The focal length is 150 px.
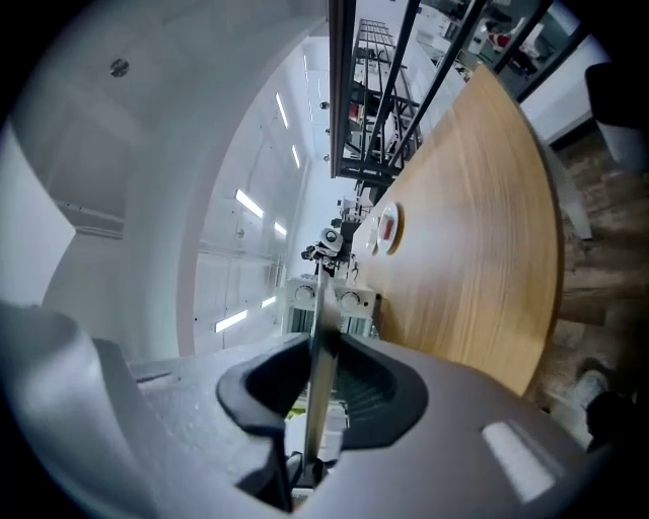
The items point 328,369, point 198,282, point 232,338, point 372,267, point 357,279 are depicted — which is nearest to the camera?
point 328,369

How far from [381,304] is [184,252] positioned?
157.6 cm

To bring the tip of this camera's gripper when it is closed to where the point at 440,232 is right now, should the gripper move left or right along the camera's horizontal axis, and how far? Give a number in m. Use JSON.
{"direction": "right", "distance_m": 0.194}

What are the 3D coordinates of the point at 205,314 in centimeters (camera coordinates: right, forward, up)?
(-260.3, 271.8, -117.2)

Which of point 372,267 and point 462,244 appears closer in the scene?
point 462,244

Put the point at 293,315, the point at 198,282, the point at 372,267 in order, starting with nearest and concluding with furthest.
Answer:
the point at 293,315 < the point at 372,267 < the point at 198,282

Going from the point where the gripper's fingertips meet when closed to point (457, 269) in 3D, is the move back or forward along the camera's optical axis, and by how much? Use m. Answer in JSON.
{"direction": "forward", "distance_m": 0.064}

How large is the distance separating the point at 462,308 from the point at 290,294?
15.34 inches

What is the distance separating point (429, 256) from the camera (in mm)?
240

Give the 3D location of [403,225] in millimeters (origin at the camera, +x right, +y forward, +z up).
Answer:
(196, 361, 89)

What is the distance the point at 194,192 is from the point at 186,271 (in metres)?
0.72

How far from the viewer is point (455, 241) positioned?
17.8cm

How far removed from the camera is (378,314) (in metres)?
0.43

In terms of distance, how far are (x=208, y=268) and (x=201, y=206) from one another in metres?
2.15

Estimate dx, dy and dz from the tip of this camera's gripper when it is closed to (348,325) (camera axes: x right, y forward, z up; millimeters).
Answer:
(78, 356, -154)

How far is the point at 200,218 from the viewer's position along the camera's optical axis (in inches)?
47.40

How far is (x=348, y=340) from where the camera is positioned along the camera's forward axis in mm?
90

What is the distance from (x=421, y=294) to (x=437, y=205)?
6.35 inches

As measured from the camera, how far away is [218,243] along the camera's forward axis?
9.787 feet

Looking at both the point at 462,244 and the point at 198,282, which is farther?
the point at 198,282

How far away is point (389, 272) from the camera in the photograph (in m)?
0.41

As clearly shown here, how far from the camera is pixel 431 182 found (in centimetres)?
24.1

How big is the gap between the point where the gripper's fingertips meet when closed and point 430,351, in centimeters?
20.4

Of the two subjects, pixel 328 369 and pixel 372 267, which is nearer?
pixel 328 369

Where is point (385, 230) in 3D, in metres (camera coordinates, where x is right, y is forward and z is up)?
(0.179, 0.436, 0.090)

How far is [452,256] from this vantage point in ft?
0.60

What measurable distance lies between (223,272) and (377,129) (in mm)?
3862
